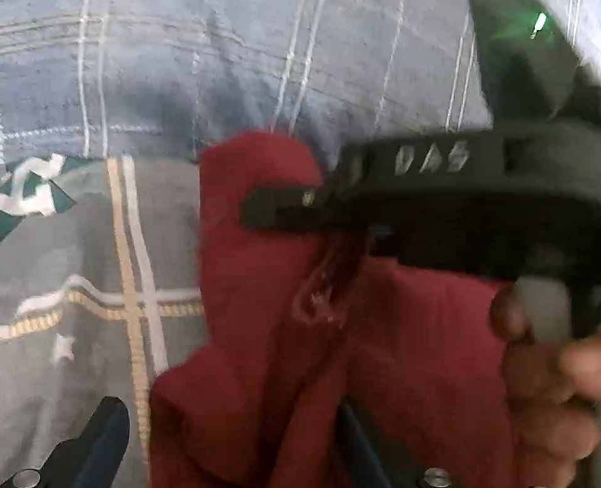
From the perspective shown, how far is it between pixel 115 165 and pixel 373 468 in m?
0.248

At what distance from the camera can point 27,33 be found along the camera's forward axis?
0.197 metres

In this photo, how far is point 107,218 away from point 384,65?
24.6 centimetres

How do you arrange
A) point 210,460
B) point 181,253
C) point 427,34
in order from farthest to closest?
point 427,34
point 181,253
point 210,460

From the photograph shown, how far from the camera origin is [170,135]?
27.5cm

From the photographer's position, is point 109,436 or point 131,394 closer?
point 109,436

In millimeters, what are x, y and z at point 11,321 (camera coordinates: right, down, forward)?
(-137, 34, 145)

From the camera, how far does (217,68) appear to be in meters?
0.257

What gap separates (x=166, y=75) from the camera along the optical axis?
0.246 m

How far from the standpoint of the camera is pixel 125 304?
0.581ft

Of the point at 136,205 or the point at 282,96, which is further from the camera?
the point at 282,96

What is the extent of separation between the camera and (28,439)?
109mm

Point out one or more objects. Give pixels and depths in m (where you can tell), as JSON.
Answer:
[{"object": "blue plaid pillow", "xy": [164, 20], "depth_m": 0.228}, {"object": "dark red T-shirt", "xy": [289, 407]}]

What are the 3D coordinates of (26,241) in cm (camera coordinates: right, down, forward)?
(-15.6, -0.6, 18.5)

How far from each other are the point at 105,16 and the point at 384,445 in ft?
0.945

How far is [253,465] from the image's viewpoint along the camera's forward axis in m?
0.109

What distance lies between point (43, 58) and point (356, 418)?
0.290 m

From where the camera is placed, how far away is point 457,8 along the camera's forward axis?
0.977ft
